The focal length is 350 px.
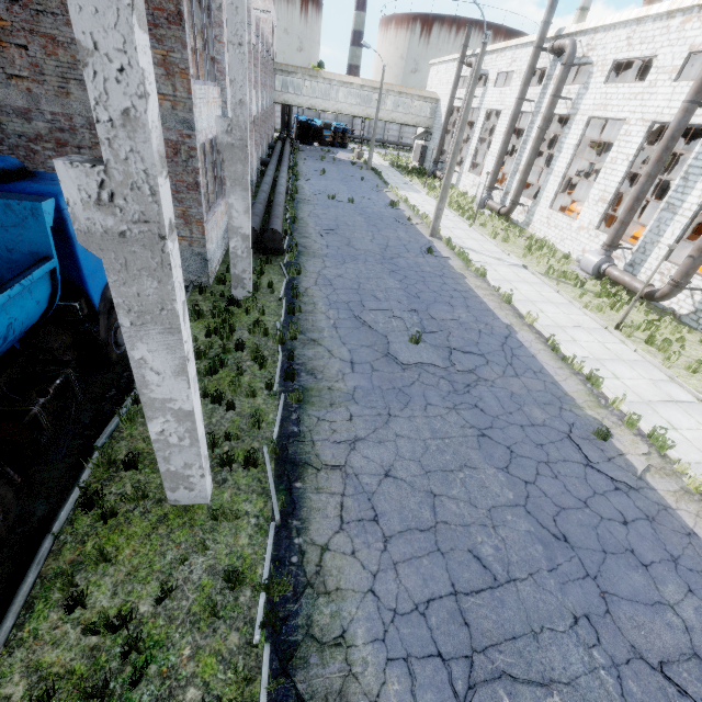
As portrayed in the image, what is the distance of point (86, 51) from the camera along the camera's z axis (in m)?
2.44

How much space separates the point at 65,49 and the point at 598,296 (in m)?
19.8

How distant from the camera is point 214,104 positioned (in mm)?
11148

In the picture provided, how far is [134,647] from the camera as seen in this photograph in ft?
13.4

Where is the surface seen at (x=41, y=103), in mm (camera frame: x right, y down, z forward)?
(-7435, -5935, 8422)

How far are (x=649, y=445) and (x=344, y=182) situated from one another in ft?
93.6

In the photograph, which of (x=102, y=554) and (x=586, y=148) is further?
(x=586, y=148)

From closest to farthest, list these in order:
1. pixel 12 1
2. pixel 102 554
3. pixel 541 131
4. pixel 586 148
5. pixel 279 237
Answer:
pixel 102 554 → pixel 12 1 → pixel 279 237 → pixel 541 131 → pixel 586 148

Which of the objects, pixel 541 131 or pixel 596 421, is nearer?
pixel 596 421

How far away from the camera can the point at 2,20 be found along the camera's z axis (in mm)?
7555

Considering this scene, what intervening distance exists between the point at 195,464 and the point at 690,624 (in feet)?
25.3

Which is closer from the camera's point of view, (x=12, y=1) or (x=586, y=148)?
(x=12, y=1)

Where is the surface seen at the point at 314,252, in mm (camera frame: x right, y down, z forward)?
(-1624, -4340, 15516)

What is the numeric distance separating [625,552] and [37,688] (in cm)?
839

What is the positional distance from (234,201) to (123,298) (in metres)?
7.03

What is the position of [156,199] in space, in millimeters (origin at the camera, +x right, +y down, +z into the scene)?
(-1680, -1311, 3029)

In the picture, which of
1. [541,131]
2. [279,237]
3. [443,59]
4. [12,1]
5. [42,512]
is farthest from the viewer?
[443,59]

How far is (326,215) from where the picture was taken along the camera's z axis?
818 inches

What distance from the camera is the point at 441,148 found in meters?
38.2

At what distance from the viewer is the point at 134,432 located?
21.6 feet

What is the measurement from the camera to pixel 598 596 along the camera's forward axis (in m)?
5.37

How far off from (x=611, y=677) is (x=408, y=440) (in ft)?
14.0

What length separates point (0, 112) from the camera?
842 cm
